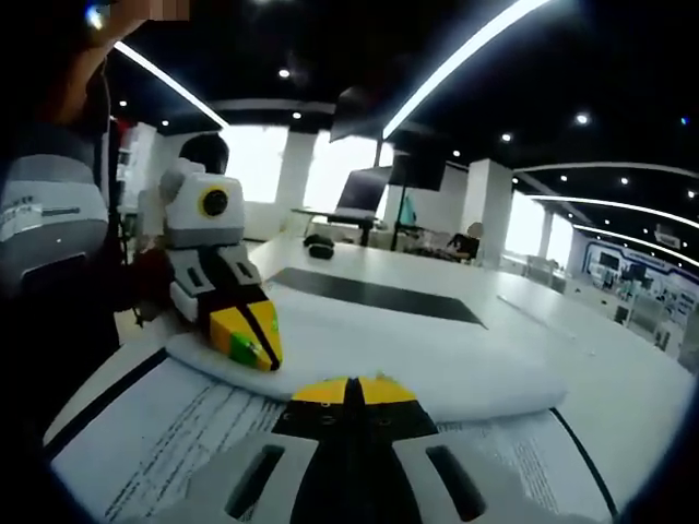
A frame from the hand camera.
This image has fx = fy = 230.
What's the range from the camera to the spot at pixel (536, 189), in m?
4.14 meters
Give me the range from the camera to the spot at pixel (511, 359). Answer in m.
0.20 meters
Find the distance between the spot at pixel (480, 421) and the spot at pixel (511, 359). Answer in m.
0.12 meters
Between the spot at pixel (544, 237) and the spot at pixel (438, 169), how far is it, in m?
4.84 meters
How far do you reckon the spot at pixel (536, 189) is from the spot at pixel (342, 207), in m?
5.72 meters
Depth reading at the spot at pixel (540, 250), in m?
4.48 meters
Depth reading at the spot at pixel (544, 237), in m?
4.42 meters
